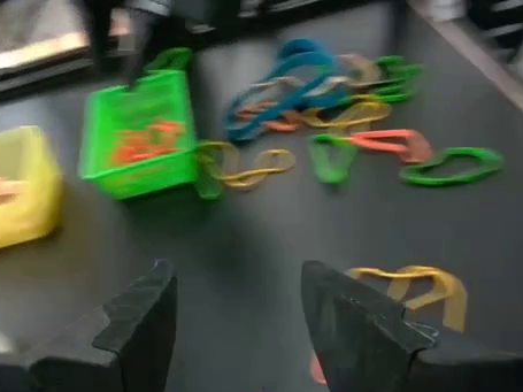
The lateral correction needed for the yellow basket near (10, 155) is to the left.
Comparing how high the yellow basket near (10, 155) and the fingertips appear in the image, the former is higher.
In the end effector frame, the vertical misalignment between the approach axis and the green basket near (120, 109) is 14 millimeters up.
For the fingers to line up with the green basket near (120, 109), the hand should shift 123 millimeters to the left.
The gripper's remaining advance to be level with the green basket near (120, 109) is 395 millimeters.
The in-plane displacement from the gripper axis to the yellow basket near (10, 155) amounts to 254 millimeters to the left and 38 millimeters down.
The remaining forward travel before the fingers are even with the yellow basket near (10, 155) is 357 millimeters.
